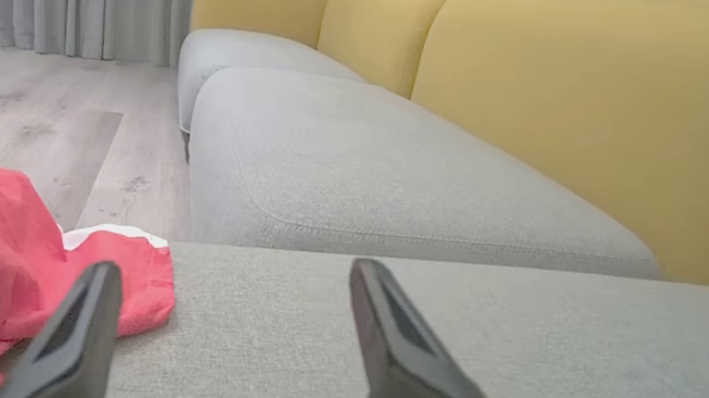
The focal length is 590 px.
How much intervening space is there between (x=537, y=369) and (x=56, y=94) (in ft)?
8.02

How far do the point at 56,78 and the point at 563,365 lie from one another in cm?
282.6

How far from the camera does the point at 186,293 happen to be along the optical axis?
0.36m

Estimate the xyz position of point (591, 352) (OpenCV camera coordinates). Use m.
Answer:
(0.147, 0.098, 0.400)

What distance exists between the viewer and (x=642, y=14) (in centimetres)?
102.1

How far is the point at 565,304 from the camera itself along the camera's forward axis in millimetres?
477

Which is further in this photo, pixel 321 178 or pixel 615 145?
pixel 615 145

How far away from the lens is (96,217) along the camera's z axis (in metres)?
1.30

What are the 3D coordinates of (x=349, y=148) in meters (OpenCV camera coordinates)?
(-0.010, -0.073, 0.870)

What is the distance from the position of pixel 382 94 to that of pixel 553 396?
1.19 metres

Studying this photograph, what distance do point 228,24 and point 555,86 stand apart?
193.3 cm

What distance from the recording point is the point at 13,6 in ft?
10.32

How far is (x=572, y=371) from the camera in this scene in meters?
0.37

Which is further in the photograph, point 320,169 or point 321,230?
point 320,169

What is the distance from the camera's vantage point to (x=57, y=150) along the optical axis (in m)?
1.68

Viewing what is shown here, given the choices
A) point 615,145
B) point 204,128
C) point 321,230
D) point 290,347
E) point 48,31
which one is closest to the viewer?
point 290,347

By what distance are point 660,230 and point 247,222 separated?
0.57 meters

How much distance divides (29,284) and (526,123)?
108.8 cm

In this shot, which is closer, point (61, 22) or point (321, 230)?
point (321, 230)

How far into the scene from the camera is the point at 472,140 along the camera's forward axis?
3.824 ft

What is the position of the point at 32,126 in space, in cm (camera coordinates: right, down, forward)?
(-108.5, -25.3, 183.4)

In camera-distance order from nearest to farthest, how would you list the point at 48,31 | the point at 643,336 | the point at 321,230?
the point at 643,336 → the point at 321,230 → the point at 48,31

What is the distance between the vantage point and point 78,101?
2312 mm
